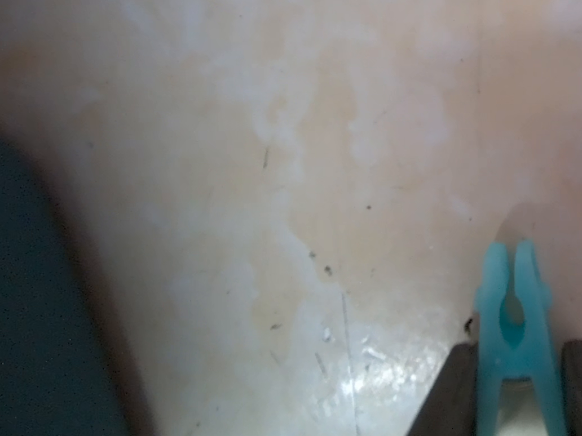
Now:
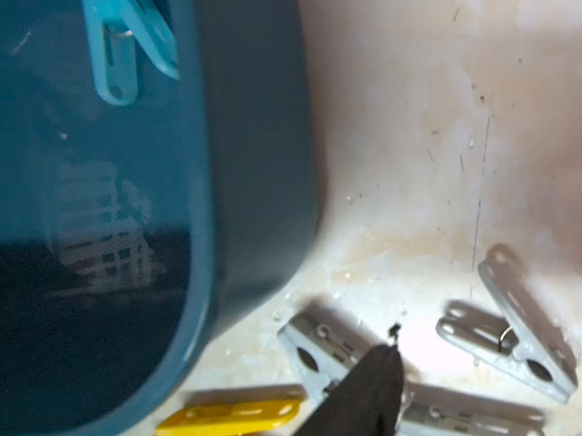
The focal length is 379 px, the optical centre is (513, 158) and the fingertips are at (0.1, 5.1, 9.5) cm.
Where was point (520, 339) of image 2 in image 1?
out of view
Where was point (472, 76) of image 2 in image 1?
[307, 241]
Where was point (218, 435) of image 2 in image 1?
out of view
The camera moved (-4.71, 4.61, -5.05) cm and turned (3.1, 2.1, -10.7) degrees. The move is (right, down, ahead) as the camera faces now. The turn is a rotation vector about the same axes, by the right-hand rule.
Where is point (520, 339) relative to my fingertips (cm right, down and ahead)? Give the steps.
In image 1: out of view, so can't triangulate
Depth ~ 15.1 cm
Right of the camera ~ 0.3 cm
Down from the camera ~ 6.7 cm
From the fingertips = (right, down, depth) - fingertips = (0.3, 6.7, 15.1) - (0.1, 5.1, 9.5) = (0.2, 1.6, 5.6) cm
Would closing now pinch that exact spot? no
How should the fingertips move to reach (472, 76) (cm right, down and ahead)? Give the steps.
In image 1: (307, 241)
Lens distortion: small
With the camera's turn undone = (307, 241) rotated by (-3.1, -2.1, 10.7) degrees = (272, 222)
Shift in x = 272 - 472 = -200 px
Pixels from centre = 272 - 513 = -241 px
Depth = (focal length * move right - pixels from centre * move ahead) / shift = (379 * (-4.71) - (-241) * (-5.05)) / (-200) = (-1785.09 - 1217.05) / (-200) = -3002.14 / (-200) = 15.0 cm
Right of the camera ~ -1.7 cm
Down from the camera ~ -3.1 cm
From the fingertips = (right, down, depth) - fingertips = (-1.7, -3.1, 15.0) - (0.1, 5.1, 9.5) = (-1.8, -8.2, 5.5) cm
Would closing now pinch that exact spot? no
